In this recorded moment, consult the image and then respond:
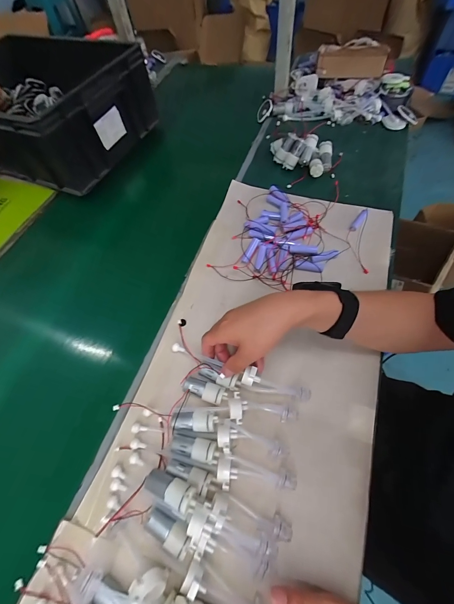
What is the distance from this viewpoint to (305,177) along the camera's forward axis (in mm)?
601

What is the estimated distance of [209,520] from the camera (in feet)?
0.990

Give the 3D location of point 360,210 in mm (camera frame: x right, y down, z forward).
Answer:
(265, -183, 547)

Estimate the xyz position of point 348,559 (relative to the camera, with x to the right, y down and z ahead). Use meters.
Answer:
(0.137, 0.292, 0.311)

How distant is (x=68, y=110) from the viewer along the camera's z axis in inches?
21.28

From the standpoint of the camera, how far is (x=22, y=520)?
445 millimetres

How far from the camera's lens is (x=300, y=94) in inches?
28.30

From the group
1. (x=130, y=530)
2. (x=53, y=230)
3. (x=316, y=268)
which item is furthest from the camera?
(x=53, y=230)

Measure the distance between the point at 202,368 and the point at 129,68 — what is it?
698mm

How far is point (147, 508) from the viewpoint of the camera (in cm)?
33.1

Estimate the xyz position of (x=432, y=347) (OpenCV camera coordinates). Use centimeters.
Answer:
(29.2, 6.4, 39.1)

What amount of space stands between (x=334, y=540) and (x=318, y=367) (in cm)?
20.5

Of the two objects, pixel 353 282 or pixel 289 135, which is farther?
pixel 289 135

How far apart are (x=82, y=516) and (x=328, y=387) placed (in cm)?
35.9

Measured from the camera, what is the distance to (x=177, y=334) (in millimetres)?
449

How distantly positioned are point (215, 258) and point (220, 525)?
15.47 inches

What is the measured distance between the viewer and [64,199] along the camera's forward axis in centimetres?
66.4

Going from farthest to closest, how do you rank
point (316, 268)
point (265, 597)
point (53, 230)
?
point (53, 230), point (316, 268), point (265, 597)

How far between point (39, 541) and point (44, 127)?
2.358 ft

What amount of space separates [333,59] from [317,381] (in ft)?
2.515

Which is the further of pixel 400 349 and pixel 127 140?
pixel 127 140

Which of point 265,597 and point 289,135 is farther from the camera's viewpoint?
point 289,135

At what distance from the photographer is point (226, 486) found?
12.92 inches
